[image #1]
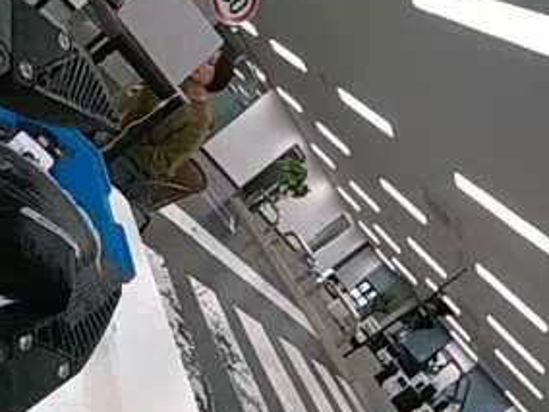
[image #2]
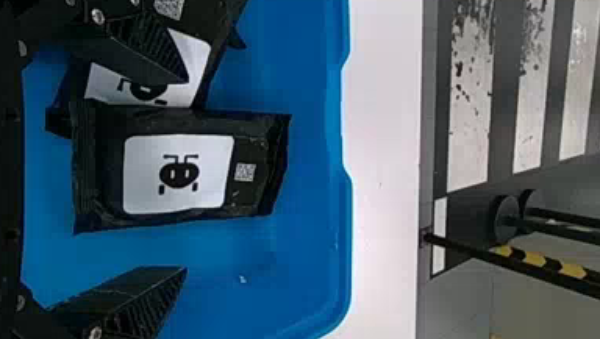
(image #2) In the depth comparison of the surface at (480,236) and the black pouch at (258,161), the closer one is the black pouch at (258,161).
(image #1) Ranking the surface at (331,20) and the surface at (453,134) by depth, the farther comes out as the surface at (331,20).
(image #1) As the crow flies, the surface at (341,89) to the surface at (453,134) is 227 centimeters.
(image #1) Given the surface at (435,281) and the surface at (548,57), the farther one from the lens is the surface at (435,281).
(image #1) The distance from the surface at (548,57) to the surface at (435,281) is 536 centimeters.
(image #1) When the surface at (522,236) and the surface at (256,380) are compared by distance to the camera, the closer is the surface at (256,380).
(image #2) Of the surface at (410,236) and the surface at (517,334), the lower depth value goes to the surface at (410,236).
